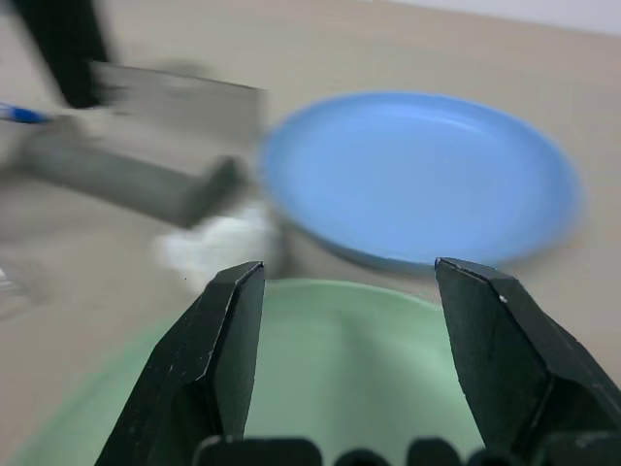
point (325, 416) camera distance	15.2 centimetres
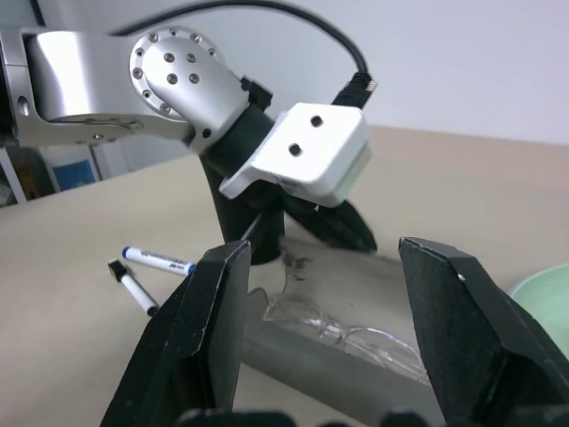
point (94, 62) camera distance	19.1 centimetres
